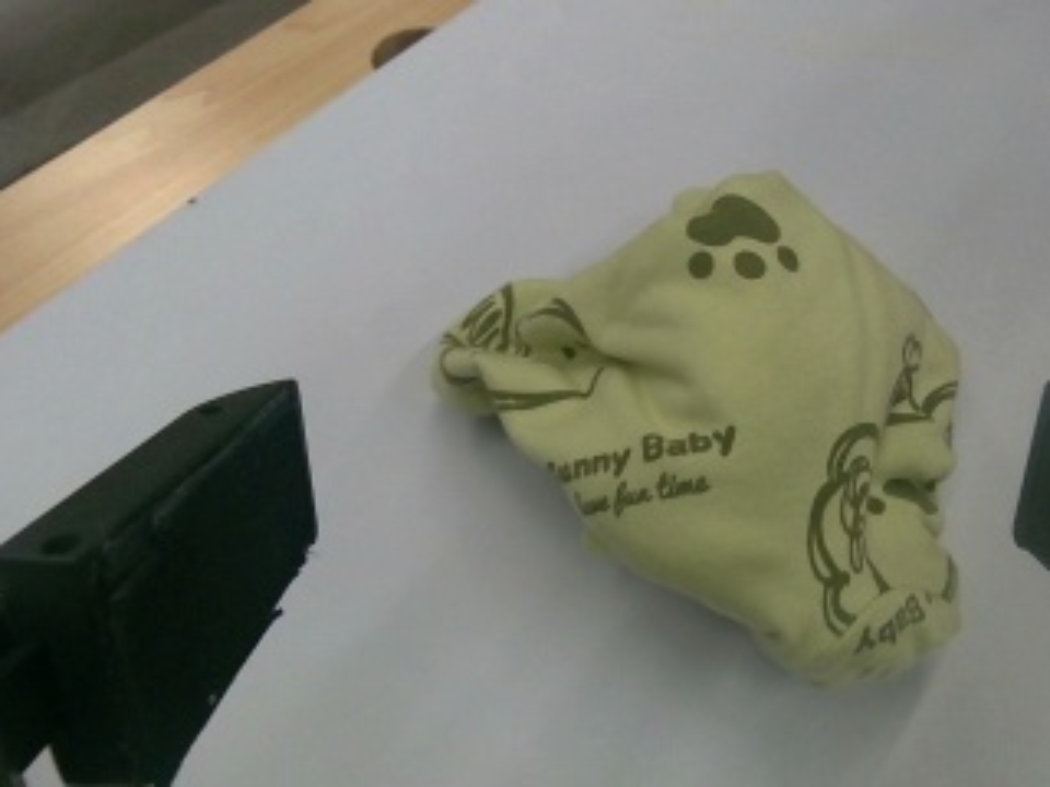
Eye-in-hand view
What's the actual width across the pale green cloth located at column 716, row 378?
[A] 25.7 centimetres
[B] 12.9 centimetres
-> B
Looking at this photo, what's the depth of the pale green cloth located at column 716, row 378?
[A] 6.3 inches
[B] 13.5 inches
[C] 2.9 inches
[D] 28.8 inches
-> A
